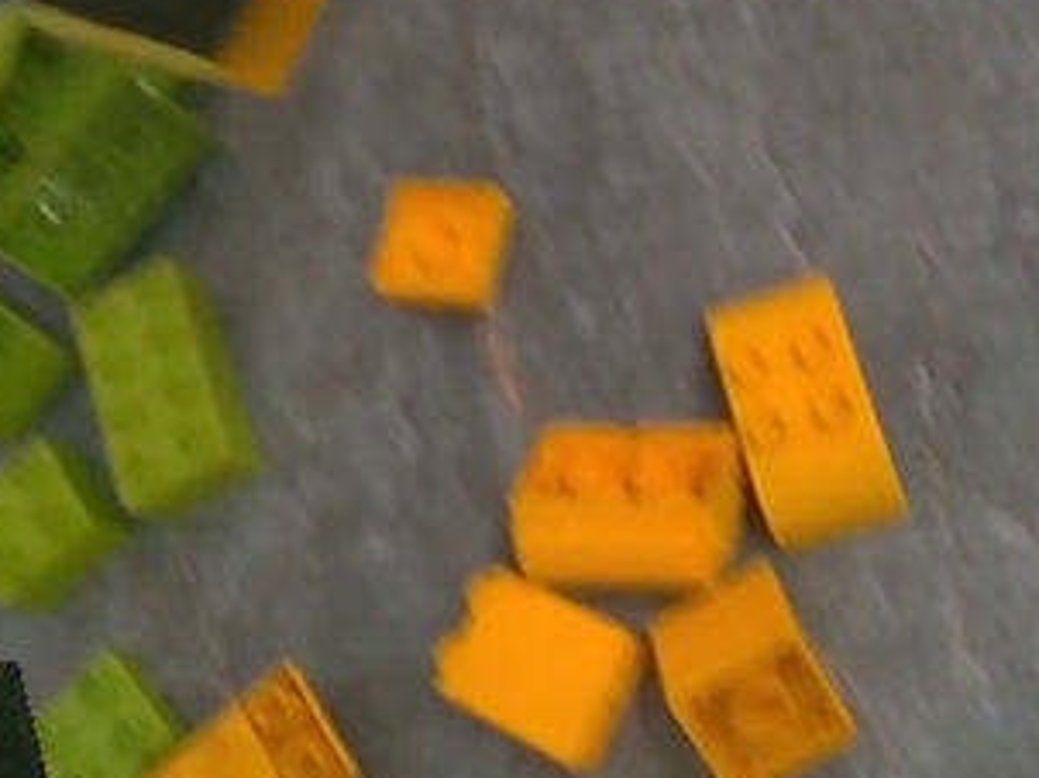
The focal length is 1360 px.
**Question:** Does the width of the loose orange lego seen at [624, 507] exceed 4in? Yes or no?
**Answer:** no

